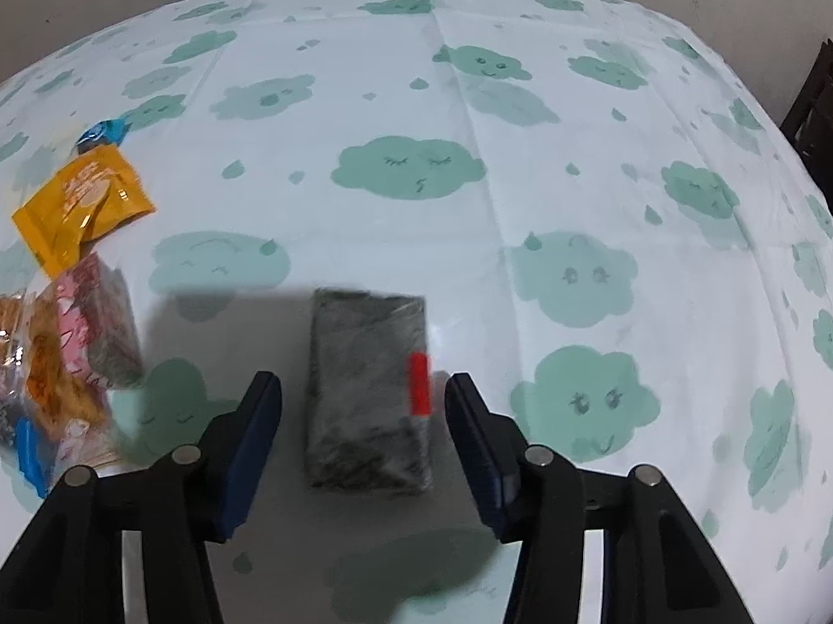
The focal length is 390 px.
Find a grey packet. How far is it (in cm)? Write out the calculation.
Position in the image: (368, 391)
Opposite edges: (306, 389), (429, 392)
Span in the image = √((429 - 306)² + (392 - 389)²) = 123 px
Real span ≈ 3.5 cm
Depth = focal length × real span / span in the image = 390 × 3.5 / 123 = 11.1 cm
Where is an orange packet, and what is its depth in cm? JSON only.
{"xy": [82, 205], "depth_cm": 15.7}
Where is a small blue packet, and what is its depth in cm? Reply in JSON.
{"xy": [101, 135], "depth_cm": 19.7}
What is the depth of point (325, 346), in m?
0.11
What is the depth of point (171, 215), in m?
0.18
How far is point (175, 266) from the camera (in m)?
0.16
